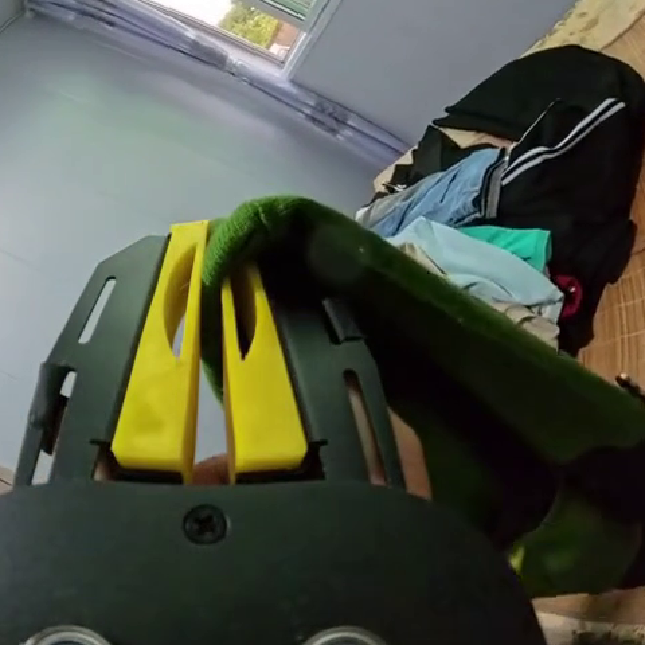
What is the true 3D distance from point (161, 121) to point (204, 163)? In meters, please.
0.43 m
how much farther is point (329, 116) compared to point (204, 163)
In meters, please.
0.36 m
Is point (333, 116) at less than 3 m from the camera?
yes
